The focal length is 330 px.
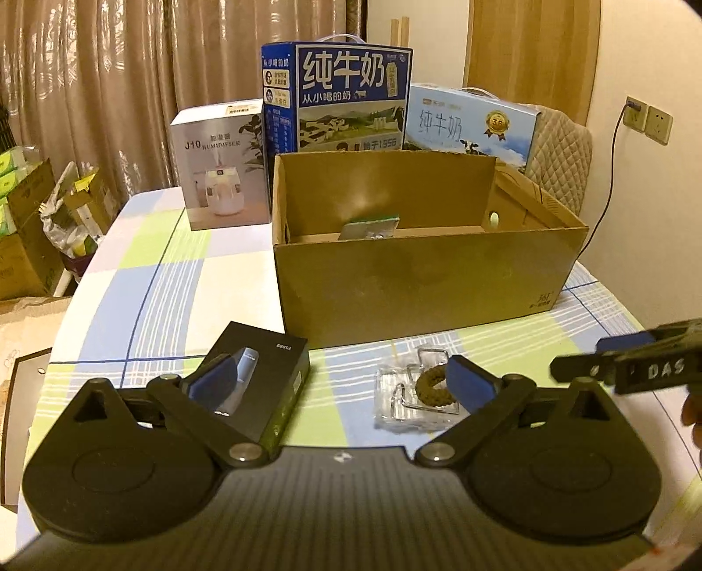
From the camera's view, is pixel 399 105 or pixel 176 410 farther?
pixel 399 105

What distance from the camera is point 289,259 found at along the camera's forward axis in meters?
0.246

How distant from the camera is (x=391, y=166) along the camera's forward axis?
1.408 feet

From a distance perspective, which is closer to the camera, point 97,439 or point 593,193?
point 97,439

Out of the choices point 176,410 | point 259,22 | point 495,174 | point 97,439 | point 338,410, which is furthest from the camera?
point 259,22

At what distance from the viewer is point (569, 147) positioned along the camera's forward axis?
72.0 centimetres

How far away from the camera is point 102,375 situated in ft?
0.893

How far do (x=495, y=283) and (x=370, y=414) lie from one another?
0.579 feet

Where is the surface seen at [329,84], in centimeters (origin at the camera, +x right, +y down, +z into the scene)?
(-1.8, -26.3, 39.1)

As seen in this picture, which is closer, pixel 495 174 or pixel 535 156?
pixel 495 174

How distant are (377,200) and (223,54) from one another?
1.167m

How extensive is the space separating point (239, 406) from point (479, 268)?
23.8 cm

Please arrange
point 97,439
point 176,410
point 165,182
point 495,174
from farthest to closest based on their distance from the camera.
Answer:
point 165,182 > point 495,174 > point 176,410 > point 97,439

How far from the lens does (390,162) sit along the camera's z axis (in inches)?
16.74

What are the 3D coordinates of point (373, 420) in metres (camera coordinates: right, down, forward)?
(0.026, 0.122, 0.264)

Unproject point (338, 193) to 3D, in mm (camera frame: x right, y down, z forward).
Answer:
(-7, -118, 443)

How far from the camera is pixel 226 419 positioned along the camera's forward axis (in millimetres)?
212

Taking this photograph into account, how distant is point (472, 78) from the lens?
61.3cm

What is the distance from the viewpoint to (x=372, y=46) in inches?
15.36

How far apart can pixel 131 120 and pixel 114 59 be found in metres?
0.320

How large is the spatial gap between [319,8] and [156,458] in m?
1.523

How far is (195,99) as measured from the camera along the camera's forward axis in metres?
1.163

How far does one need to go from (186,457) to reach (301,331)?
0.249 meters
